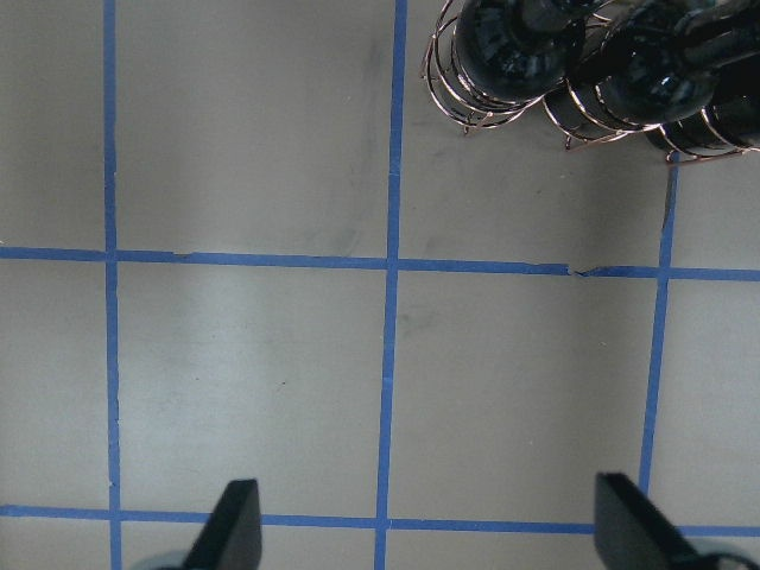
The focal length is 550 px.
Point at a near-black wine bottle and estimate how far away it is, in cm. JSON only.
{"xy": [515, 46], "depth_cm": 28.5}
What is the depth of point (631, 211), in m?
0.47
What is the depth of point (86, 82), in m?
0.46
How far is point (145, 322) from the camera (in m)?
0.48
